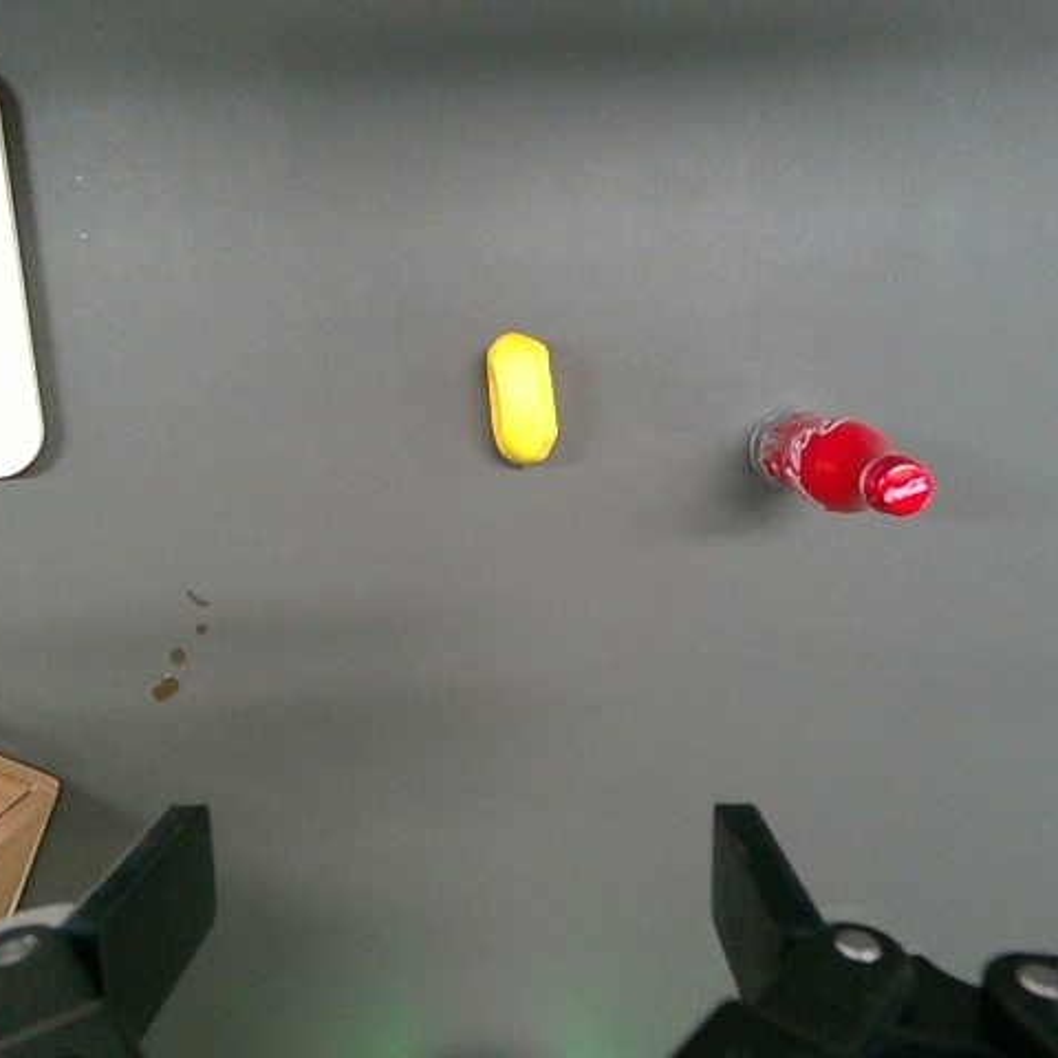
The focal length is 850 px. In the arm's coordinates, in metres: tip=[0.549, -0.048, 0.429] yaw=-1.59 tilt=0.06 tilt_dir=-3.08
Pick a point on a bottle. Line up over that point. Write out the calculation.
Bottle: at (836, 461)
Where the gripper would land: (492, 491)
Offset right in the picture ≈ 0.182 m
Offset up in the picture ≈ 0.032 m
Picture right, in the arm's axes = (cos(yaw), sin(yaw)) = (cos(-1.59), sin(-1.59)) = (-0.019, -1.000)
Picture up, in the arm's axes = (-sin(yaw), cos(yaw)) = (1.000, -0.019)
Move = offset right * picture right + offset up * picture up = 0.182 * (-0.019, -1.000) + 0.032 * (1.000, -0.019) = (0.029, -0.183) m
Target = tip + move = (0.549, -0.048) + (0.029, -0.183) = (0.578, -0.231) m
Length of the move = sqrt(0.029^2 + (-0.183)^2) = 0.185 m
Lined up before the move (within 0.02 m)? 0.185 >= 0.02, so no
